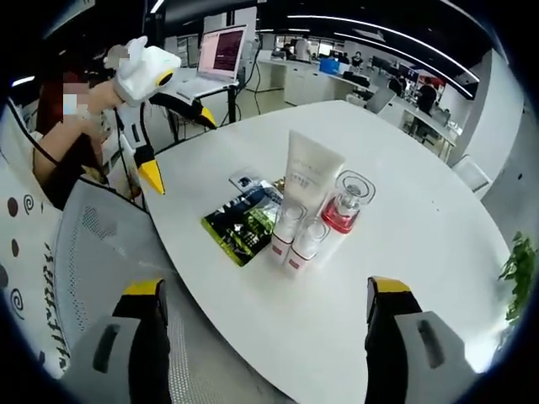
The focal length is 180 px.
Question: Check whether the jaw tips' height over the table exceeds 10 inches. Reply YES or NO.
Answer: NO

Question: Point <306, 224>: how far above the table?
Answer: ~4.7 inches

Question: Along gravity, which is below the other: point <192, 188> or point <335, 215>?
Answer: Point <192, 188>

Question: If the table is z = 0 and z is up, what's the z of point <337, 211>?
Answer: ~5.3 inches

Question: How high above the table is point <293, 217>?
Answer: ~4.7 inches

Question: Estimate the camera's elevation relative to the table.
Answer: ~10.3 inches

